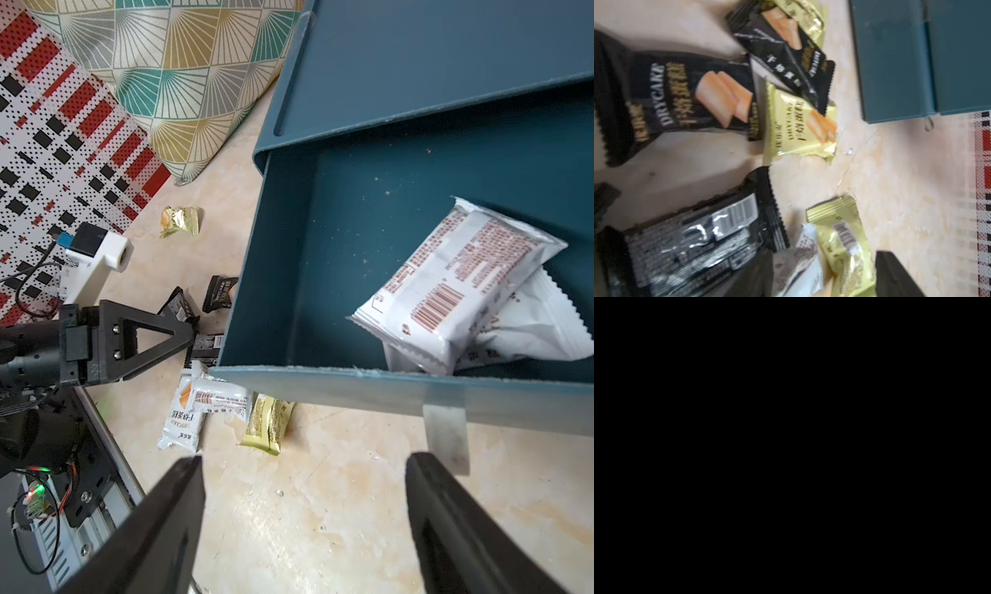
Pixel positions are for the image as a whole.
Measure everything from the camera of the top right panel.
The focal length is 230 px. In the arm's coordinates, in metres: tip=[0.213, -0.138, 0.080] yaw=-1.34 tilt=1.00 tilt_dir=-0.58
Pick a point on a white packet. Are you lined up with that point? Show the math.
White packet: at (792, 282)
Where the gripper would land if it went straight down: (748, 237)
Gap right in the picture ≈ 0.025 m
Gap up in the picture ≈ -0.026 m
Picture right, in the arm's axes = (cos(yaw), sin(yaw)) = (cos(-1.34), sin(-1.34)) = (0.229, -0.973)
Picture up, in the arm's axes = (-sin(yaw), cos(yaw)) = (0.973, 0.229)
Move = gap right × picture right + gap up × picture up = 0.025 × (0.229, -0.973) + (-0.026) × (0.973, 0.229) = (-0.020, -0.030) m
Target = tip + move = (0.213, -0.138) + (-0.020, -0.030) = (0.193, -0.168) m
Distance to move = √((-0.020)² + (-0.030)²) = 0.036 m
Lined up (within 0.02 m)? 0.036 ≥ 0.02, so no
